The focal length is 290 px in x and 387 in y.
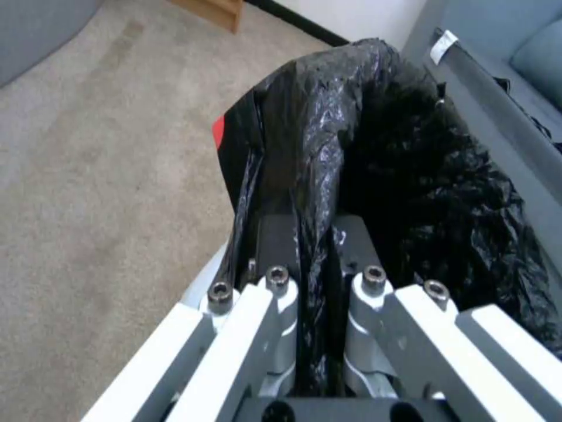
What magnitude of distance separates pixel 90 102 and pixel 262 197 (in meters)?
0.669

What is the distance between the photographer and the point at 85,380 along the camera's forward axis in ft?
1.216

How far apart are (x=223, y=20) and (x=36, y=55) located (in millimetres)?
629

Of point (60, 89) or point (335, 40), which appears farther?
point (335, 40)

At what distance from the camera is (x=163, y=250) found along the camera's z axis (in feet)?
1.677

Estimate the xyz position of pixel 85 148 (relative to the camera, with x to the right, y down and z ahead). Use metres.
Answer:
(-0.387, -0.092, 0.560)

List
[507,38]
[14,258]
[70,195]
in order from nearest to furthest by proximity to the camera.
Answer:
[14,258] < [70,195] < [507,38]

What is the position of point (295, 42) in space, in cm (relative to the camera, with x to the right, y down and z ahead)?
(5.9, -56.7, 129.0)

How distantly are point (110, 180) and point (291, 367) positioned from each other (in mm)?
568

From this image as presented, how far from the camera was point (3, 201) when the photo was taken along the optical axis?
446 millimetres

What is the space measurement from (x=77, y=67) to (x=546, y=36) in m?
1.686

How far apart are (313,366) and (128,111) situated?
70.7 centimetres

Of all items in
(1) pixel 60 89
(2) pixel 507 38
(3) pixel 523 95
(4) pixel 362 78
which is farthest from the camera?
(2) pixel 507 38

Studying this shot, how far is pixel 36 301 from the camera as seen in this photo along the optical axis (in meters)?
0.394

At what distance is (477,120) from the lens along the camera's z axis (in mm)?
907

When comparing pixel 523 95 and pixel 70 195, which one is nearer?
pixel 70 195

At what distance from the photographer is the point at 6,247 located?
16.33 inches

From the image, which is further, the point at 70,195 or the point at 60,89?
the point at 60,89

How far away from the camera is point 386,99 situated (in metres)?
0.163

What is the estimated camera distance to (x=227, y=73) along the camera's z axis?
0.924 meters

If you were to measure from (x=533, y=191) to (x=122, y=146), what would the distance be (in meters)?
0.975

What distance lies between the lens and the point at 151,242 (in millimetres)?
510

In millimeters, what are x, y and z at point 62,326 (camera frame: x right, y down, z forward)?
(-304, 119, 391)
